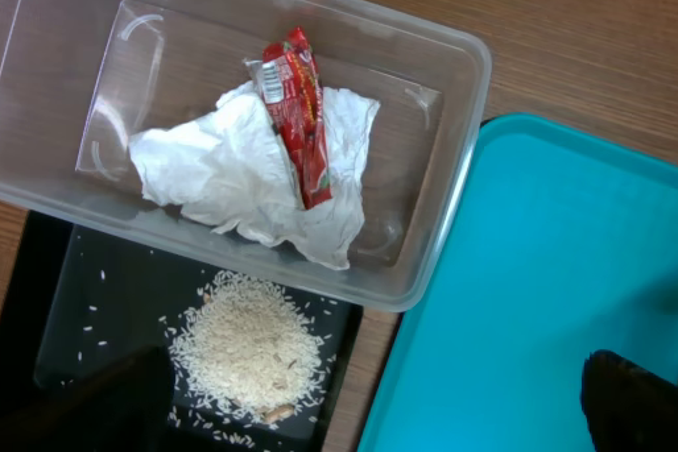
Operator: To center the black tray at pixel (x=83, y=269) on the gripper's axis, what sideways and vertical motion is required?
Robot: The alignment correction needed for the black tray at pixel (x=83, y=269) in the gripper frame is 25.6 cm to the left and 13.0 cm down.
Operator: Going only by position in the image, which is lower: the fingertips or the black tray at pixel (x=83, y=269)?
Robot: The fingertips are lower in the image.
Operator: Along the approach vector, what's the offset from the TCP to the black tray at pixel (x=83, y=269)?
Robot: About 23.7 cm along the axis.
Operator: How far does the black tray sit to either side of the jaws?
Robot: 25.6 cm to the left to line up with the black tray.
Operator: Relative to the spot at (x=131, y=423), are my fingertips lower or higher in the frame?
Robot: In the frame, the fingertips appear higher than the spot at (x=131, y=423).
